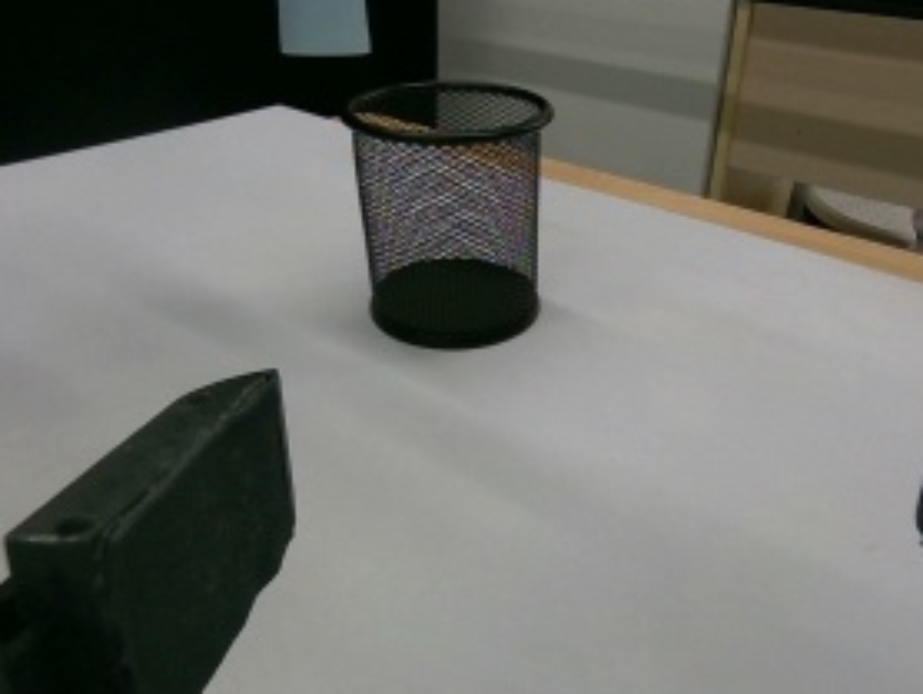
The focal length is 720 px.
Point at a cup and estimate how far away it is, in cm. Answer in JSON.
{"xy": [449, 214], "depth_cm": 29.3}
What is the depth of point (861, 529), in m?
0.24
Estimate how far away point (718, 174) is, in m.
1.54
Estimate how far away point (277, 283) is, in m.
0.37
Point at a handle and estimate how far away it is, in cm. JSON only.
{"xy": [323, 4], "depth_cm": 23.8}
